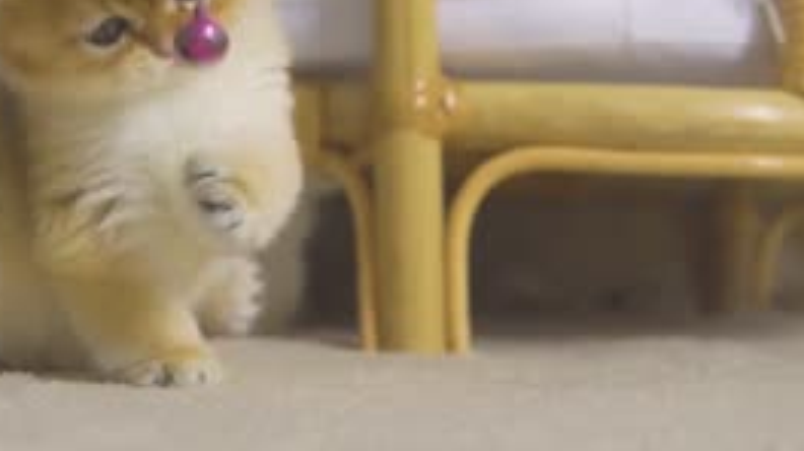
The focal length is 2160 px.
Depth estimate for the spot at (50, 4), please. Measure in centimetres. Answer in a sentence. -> It's roughly 50.9 cm from the lens.
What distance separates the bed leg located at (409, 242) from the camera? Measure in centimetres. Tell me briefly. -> Close to 58.6 cm.
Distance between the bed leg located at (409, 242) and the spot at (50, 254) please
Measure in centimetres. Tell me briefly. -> Looks like 10.9 cm.
